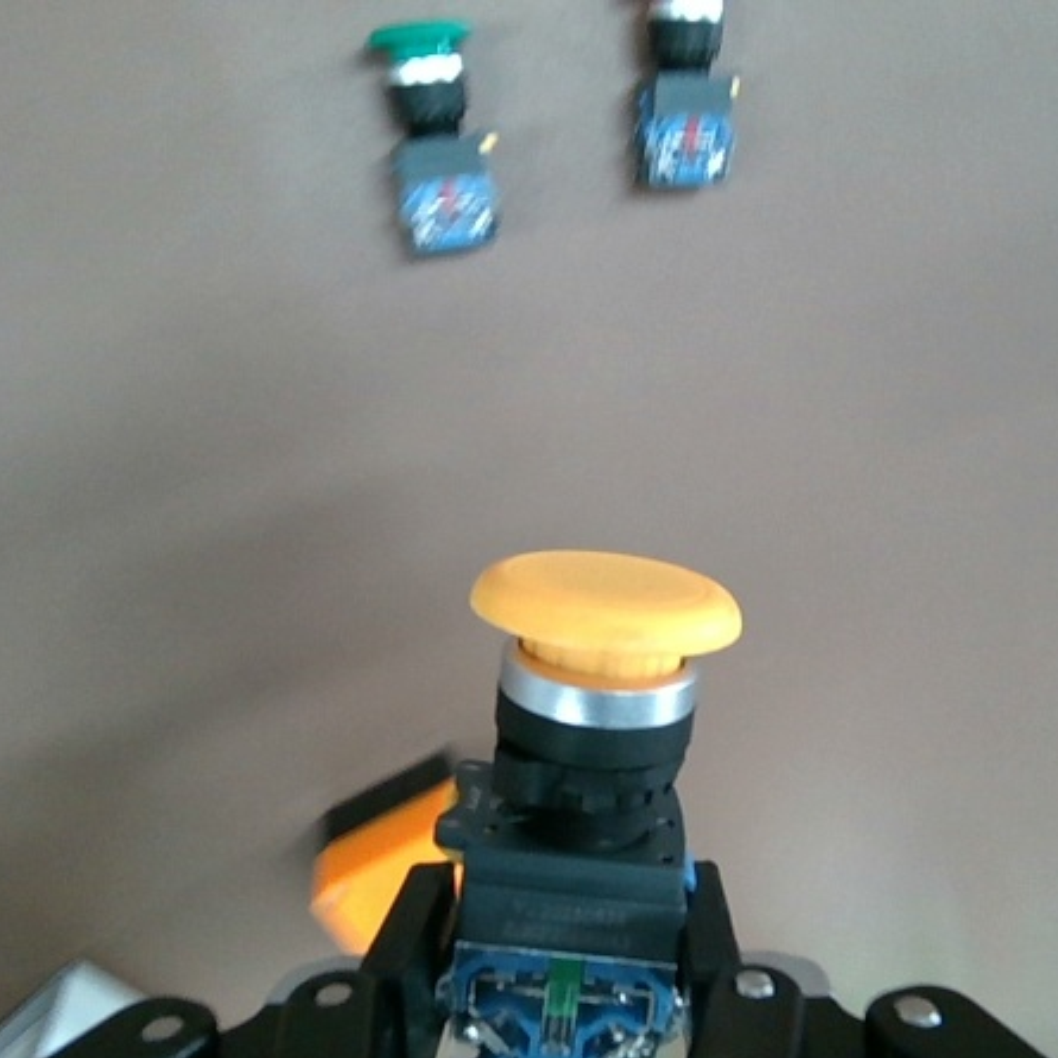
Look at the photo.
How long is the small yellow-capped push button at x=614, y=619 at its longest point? ~1.6 inches
